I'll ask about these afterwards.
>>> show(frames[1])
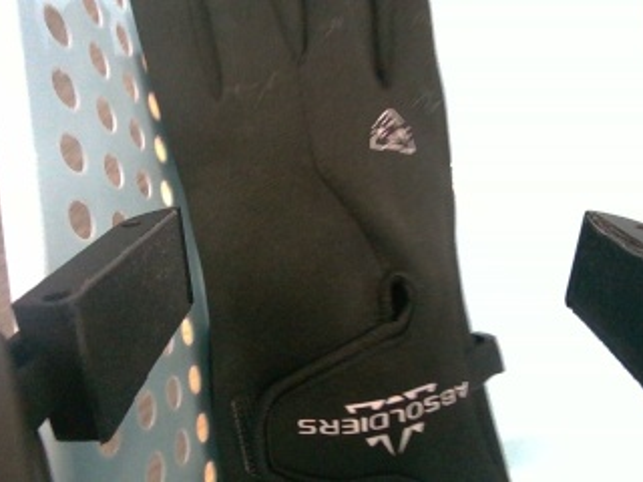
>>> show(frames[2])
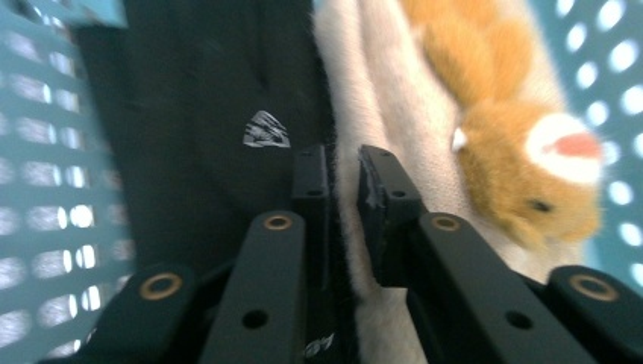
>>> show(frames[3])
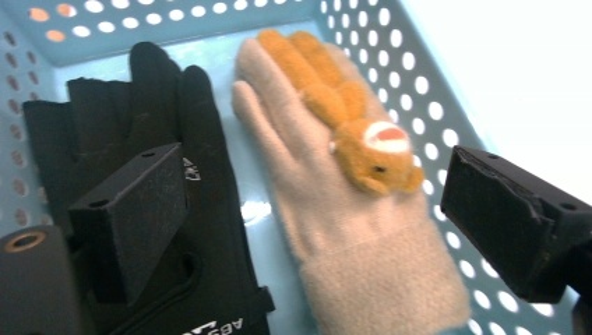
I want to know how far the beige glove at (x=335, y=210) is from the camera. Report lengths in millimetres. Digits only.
147
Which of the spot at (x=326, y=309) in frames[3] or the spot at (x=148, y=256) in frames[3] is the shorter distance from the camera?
spot at (x=148, y=256) in frames[3]
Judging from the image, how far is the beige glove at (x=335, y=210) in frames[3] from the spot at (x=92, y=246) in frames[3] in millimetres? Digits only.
104
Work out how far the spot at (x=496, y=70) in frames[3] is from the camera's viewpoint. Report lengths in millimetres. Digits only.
254
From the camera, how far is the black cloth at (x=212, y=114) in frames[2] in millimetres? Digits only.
120
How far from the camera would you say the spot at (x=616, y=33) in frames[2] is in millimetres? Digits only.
108
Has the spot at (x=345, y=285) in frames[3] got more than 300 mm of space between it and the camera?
No
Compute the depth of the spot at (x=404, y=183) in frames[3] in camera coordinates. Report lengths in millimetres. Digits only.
144
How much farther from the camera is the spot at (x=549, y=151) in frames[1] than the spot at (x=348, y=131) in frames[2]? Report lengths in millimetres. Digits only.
44
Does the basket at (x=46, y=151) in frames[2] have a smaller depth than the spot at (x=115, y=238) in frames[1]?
No
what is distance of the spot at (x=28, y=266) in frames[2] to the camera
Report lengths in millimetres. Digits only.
102
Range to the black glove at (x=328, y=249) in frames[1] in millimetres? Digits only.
127
